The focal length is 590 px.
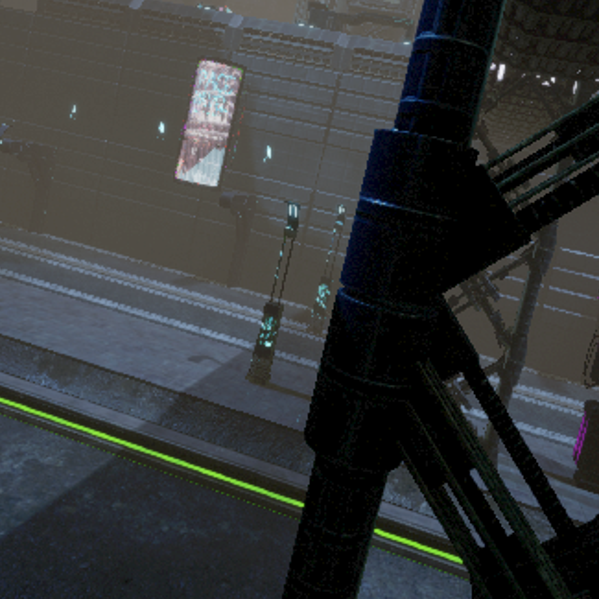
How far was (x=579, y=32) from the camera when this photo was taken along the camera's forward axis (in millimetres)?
10060

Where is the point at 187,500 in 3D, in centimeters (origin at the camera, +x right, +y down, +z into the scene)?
(-246, 436, 1380)

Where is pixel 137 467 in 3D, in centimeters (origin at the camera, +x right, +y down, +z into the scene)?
(-380, 387, 1466)

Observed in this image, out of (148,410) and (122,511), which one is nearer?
(122,511)

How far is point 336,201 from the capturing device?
29375mm

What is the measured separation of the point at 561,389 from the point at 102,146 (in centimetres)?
2626

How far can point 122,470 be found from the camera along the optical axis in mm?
14384

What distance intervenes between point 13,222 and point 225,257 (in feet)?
43.2

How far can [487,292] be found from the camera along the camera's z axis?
50.1 feet

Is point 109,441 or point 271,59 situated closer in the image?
point 109,441

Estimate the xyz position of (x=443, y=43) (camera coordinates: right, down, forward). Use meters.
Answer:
(0.54, -0.97, 2.11)

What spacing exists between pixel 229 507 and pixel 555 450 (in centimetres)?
1054

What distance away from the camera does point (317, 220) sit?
97.6 ft

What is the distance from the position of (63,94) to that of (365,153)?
57.5ft

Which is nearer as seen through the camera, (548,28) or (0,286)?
(548,28)

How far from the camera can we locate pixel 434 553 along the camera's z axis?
13449mm

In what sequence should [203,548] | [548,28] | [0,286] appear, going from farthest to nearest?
[0,286], [203,548], [548,28]

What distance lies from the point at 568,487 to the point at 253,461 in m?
8.48

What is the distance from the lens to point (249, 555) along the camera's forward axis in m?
12.4

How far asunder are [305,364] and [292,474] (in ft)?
23.9

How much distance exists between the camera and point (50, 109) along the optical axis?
3299 centimetres

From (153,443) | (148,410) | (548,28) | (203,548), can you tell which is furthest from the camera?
(148,410)

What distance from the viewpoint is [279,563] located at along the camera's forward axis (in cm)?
1240
